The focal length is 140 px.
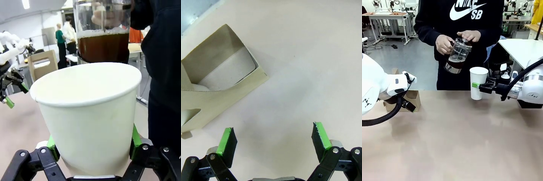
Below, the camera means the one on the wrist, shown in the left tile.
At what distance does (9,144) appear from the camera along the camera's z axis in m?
0.35

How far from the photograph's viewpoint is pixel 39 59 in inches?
18.37

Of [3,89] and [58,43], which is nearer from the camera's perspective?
[3,89]

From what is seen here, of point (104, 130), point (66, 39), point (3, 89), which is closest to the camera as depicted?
point (104, 130)

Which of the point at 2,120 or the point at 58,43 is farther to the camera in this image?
the point at 58,43

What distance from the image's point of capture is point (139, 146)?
0.10 m

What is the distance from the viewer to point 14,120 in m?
0.48

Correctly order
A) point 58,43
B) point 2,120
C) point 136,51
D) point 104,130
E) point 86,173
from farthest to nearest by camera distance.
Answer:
point 58,43, point 136,51, point 2,120, point 86,173, point 104,130

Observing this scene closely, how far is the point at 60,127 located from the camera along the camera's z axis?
0.258ft

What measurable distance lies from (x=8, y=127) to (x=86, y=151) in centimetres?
48.5

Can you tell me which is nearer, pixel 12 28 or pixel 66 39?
pixel 66 39

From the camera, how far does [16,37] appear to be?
6.827 feet

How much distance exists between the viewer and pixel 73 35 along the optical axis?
3964 mm

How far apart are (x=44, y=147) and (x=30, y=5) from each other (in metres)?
5.50

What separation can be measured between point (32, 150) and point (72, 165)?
0.958 ft

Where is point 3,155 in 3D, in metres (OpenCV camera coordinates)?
(-0.252, 0.186, 0.311)

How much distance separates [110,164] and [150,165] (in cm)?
3.2

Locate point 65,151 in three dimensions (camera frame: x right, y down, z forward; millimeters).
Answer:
(-18, 44, 91)

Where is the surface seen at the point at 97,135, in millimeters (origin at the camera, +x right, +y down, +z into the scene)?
(4, 26, 78)

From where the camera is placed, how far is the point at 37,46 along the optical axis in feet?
18.07

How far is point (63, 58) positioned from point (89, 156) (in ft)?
15.55

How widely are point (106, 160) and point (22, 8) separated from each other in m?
5.64

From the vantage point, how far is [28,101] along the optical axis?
63.7 centimetres
